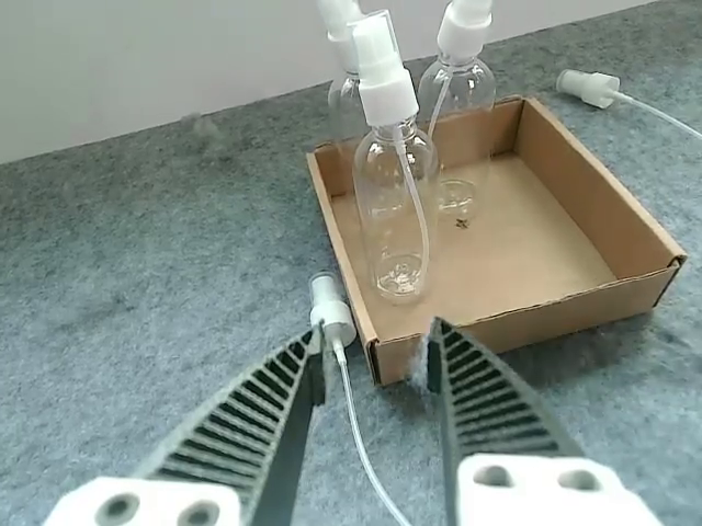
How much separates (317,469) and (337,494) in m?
0.014

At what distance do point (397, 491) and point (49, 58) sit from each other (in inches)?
15.36

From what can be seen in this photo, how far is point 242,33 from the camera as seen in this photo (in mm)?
398

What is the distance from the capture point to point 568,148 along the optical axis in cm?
28.7

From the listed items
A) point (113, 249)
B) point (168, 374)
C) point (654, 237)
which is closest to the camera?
point (654, 237)

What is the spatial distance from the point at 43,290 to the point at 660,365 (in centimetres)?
35.2

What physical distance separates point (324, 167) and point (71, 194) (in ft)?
0.671

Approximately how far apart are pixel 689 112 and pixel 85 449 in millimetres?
435

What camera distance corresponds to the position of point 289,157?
37.7cm

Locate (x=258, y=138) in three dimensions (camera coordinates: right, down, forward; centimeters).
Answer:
(-7.4, -10.0, 39.8)

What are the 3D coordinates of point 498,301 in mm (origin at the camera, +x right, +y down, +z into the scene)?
(79, 21, 267)

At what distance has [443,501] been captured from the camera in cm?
20.7

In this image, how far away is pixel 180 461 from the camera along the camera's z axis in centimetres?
8.3

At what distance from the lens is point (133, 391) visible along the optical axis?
260 mm

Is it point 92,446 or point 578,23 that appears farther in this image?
point 578,23

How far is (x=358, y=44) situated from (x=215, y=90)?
0.873ft

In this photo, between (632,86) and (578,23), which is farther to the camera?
(578,23)

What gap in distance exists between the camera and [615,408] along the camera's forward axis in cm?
22.3

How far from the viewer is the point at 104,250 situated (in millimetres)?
335

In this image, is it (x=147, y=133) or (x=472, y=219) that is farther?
(x=147, y=133)

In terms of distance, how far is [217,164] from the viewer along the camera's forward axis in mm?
382

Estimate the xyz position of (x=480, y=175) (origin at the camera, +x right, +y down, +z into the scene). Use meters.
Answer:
(0.083, -0.056, 0.316)

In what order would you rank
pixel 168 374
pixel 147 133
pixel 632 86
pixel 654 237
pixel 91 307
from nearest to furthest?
pixel 654 237, pixel 168 374, pixel 91 307, pixel 632 86, pixel 147 133
